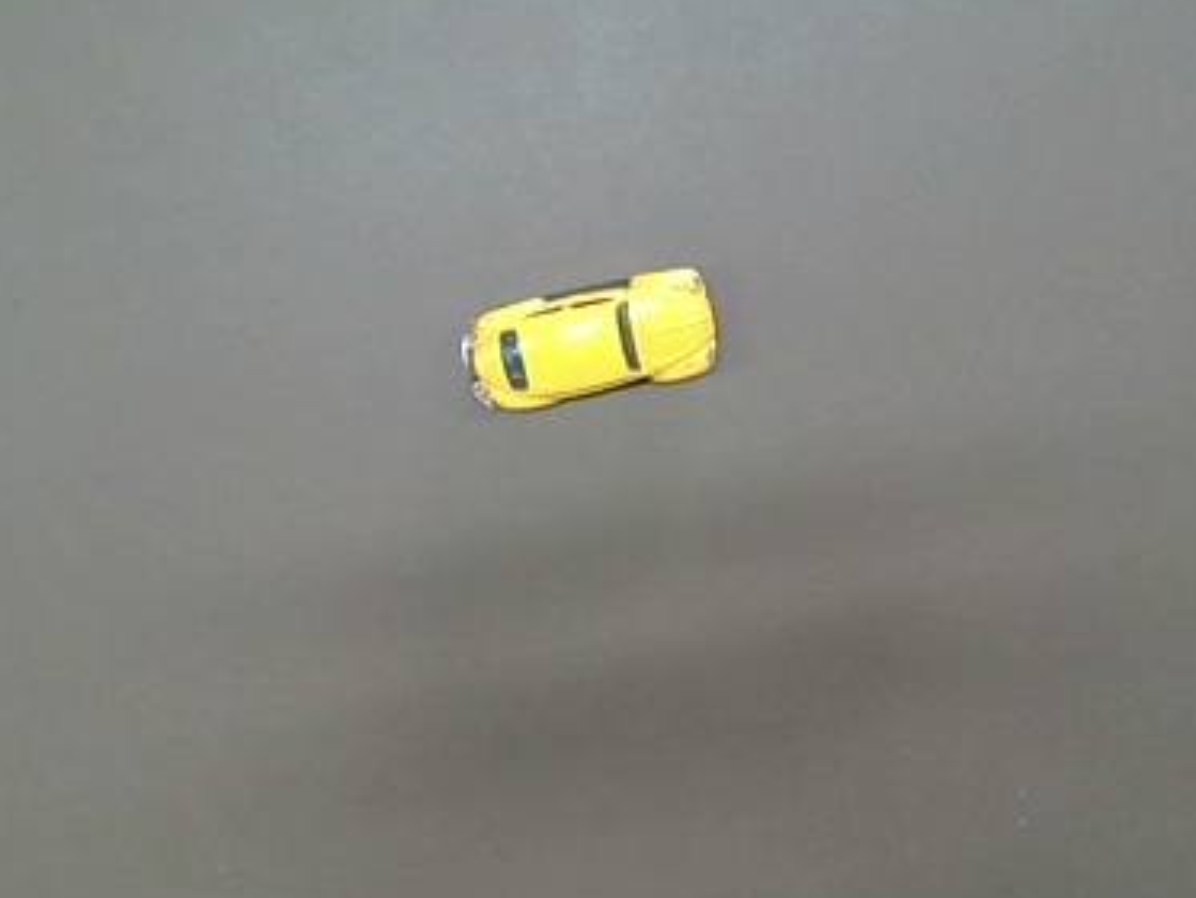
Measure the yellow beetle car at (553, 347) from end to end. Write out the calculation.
Physical span ≈ 10.9 cm
Endpoints: (466, 365), (712, 317)
Apparent span = √((712 - 466)² + (365 - 317)²) = 251 px
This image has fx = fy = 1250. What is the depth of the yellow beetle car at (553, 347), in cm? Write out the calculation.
Distance = focal length × physical span / apparent span = 1250 × 10.9 / 251 = 54.3 cm
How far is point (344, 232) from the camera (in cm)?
54.8
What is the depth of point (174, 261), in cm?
55.2
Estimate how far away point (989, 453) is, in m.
0.561
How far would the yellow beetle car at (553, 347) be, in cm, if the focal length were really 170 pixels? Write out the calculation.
Distance = focal length × physical span / apparent span = 170 × 10.9 / 251 = 7.4 cm
